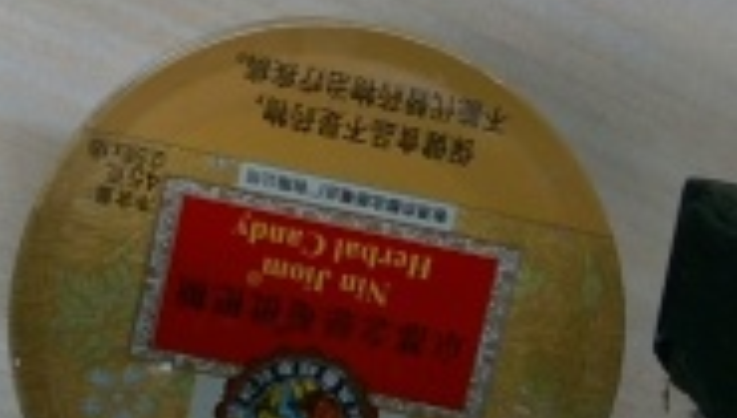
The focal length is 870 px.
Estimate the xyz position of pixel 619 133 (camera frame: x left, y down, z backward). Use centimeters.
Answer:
(-3.4, -1.1, -13.0)

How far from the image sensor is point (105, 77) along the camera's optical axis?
11.6 centimetres

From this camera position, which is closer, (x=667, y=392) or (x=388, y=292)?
(x=388, y=292)

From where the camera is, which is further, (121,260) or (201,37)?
(201,37)

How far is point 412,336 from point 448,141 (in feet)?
0.074

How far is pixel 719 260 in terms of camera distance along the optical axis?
0.090 metres

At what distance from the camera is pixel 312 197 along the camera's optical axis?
0.099m

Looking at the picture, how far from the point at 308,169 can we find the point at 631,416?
66 millimetres

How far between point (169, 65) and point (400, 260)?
0.112 ft

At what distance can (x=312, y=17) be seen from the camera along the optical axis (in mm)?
120

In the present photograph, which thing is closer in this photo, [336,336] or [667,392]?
[336,336]

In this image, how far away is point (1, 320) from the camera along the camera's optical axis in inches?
4.61

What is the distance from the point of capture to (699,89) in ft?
0.431

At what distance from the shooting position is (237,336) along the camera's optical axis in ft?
0.325

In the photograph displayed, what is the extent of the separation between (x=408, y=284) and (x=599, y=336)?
23mm

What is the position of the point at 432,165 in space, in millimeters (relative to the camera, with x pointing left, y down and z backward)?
(-7, -5, -101)

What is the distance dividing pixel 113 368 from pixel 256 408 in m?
0.017

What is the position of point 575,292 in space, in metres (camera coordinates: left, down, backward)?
(-0.023, 0.009, -0.106)

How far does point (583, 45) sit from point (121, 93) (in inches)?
2.64

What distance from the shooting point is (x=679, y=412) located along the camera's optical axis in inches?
5.36

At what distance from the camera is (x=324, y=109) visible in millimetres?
98
